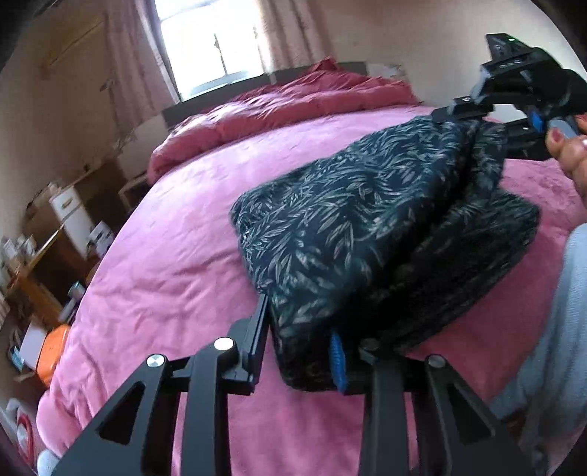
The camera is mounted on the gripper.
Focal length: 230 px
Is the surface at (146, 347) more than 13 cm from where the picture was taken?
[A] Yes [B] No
[A] Yes
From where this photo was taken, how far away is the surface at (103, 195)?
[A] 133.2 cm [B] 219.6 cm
[A] 133.2 cm
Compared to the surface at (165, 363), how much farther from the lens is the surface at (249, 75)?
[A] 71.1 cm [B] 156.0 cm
[B] 156.0 cm
